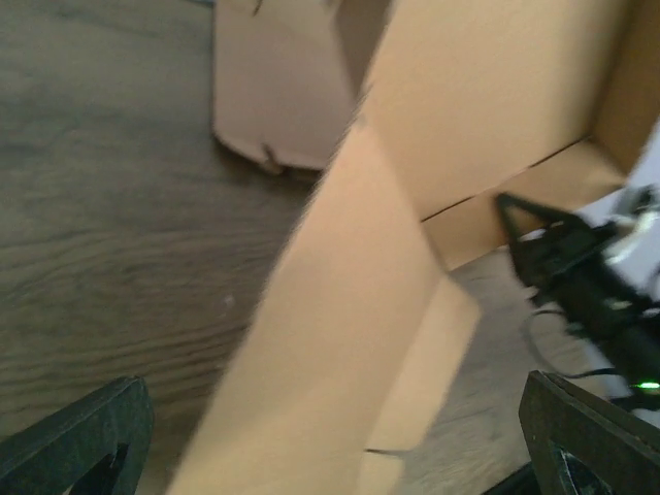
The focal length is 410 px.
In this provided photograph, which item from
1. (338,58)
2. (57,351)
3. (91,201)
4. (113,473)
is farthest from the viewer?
(338,58)

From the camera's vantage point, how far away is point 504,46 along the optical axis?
25.8 centimetres

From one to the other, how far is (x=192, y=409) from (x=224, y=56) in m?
0.443

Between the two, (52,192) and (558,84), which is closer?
(558,84)

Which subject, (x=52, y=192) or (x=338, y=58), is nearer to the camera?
(x=52, y=192)

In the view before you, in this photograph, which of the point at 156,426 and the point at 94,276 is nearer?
the point at 156,426

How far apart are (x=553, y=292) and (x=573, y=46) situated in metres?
0.187

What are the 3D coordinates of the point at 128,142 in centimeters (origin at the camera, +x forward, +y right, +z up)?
(41.3, -21.2, 11.2)

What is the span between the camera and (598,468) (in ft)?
0.226

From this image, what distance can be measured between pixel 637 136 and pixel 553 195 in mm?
79

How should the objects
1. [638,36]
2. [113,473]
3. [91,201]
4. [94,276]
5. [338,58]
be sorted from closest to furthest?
[113,473] → [638,36] → [94,276] → [91,201] → [338,58]

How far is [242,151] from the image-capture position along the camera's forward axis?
0.461 metres

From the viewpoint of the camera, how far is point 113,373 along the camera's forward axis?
0.318m

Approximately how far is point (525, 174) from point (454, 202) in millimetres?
72

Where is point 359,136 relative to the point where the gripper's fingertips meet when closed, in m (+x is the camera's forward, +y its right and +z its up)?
(0.089, 0.011, 0.087)

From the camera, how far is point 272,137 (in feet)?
1.700

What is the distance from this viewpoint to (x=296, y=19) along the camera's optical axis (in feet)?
2.098

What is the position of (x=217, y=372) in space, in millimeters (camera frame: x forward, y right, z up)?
(360, -105, -109)

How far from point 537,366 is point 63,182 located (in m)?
0.652

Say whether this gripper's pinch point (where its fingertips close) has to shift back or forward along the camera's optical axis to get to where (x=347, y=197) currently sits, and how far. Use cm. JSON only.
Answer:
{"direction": "forward", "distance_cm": 9.8}

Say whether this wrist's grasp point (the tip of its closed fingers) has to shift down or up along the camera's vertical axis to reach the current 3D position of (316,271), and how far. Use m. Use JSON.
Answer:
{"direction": "up", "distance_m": 0.025}

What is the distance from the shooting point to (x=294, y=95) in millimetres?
577

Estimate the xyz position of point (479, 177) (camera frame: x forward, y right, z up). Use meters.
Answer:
(0.378, 0.136, 0.069)

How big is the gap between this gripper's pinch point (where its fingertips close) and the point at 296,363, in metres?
0.113

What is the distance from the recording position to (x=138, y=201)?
1.285 feet

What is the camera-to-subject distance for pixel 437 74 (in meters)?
0.258

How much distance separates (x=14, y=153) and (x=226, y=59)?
286 millimetres
